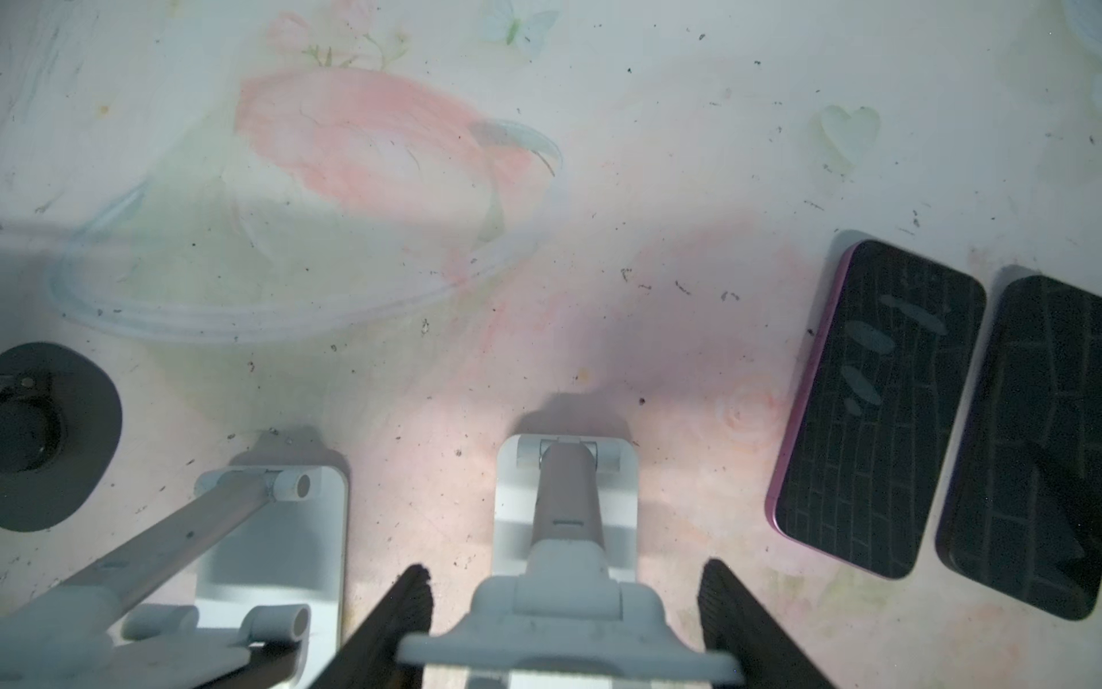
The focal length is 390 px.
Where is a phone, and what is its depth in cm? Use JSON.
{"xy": [881, 386], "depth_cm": 19.2}
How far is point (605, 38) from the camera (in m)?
0.222
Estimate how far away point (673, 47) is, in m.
0.221
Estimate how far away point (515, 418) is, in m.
0.197
